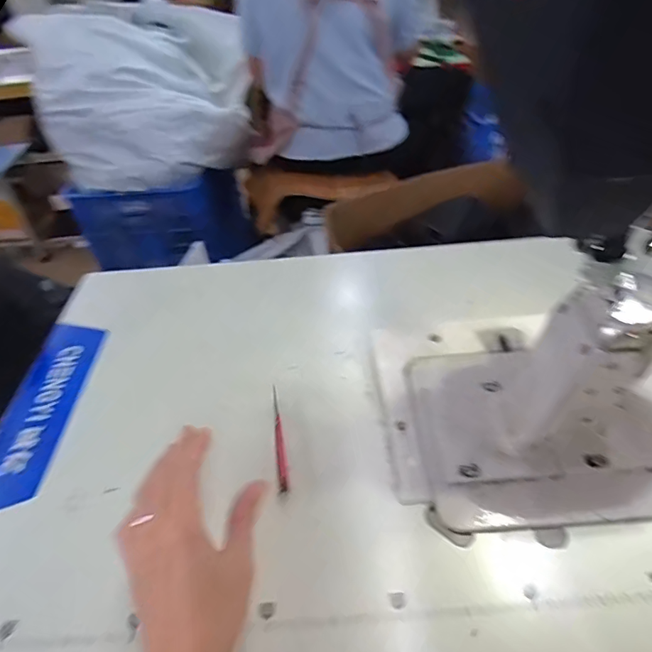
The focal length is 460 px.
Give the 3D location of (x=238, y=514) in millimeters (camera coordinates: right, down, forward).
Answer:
(-62, 134, 330)

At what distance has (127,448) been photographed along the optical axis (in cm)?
46.3

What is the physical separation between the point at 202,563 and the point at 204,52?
1.508m

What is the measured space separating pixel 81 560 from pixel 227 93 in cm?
140.3

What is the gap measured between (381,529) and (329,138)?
1.034 meters

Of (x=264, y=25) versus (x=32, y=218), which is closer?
(x=264, y=25)

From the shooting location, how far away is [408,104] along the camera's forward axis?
1340 mm

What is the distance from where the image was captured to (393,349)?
52.6 cm

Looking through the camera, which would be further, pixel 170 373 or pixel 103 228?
pixel 103 228

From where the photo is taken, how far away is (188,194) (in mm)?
1321

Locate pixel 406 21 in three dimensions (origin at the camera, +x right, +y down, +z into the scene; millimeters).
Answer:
(195, -739, 1114)

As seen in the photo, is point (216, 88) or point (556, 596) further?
point (216, 88)

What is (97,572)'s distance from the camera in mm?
380

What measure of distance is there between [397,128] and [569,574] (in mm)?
1091

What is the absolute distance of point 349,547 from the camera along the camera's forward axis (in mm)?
387

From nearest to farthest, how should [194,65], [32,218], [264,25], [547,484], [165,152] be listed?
[547,484], [264,25], [165,152], [194,65], [32,218]

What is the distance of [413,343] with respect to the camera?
522 millimetres

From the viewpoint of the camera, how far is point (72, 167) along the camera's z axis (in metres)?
1.255

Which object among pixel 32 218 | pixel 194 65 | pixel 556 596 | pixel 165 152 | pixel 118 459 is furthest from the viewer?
pixel 32 218

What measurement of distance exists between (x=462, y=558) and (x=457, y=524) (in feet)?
0.091

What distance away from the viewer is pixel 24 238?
6.187 ft

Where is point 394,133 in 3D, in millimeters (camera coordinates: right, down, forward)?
(178, -499, 1196)

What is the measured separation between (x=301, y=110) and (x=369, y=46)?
212 millimetres
